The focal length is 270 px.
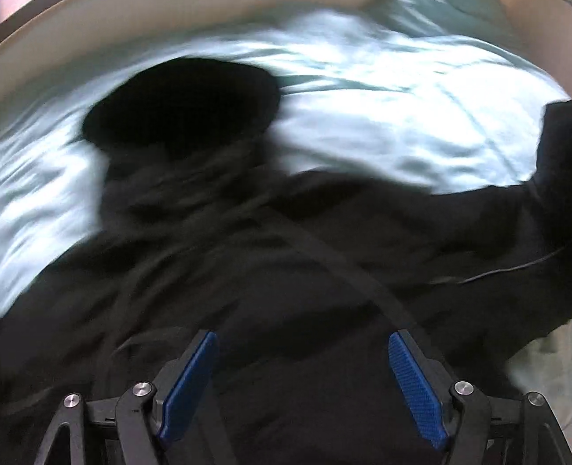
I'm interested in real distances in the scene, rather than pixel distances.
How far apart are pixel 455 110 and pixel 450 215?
0.743ft

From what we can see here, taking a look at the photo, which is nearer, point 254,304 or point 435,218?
point 254,304

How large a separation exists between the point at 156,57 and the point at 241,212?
1.376 ft

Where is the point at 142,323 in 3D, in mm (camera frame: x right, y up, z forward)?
(-127, -75, 204)

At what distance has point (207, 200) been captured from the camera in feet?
0.887

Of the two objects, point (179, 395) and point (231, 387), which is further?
point (231, 387)

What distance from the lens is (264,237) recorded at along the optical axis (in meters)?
0.255

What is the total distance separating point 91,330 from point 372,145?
37.4cm

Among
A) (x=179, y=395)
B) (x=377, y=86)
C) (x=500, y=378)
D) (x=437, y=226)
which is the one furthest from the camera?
(x=377, y=86)

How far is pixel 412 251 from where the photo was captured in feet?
0.819

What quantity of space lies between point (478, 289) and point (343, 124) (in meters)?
0.261

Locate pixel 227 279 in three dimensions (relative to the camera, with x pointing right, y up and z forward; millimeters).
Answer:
(-51, -40, 230)

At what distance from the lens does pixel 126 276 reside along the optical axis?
0.224 m

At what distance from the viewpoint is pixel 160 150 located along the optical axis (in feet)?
0.933

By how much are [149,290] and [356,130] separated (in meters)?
0.305

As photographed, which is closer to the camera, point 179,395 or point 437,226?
point 179,395

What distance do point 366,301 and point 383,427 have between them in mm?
111

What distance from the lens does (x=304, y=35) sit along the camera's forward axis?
1.461 ft

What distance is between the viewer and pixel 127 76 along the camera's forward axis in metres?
0.390

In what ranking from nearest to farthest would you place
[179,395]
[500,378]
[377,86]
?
1. [179,395]
2. [500,378]
3. [377,86]

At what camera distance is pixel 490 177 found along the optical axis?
0.297 m

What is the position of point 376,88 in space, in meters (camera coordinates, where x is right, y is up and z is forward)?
(0.144, 0.242, 0.386)

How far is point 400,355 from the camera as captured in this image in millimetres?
92
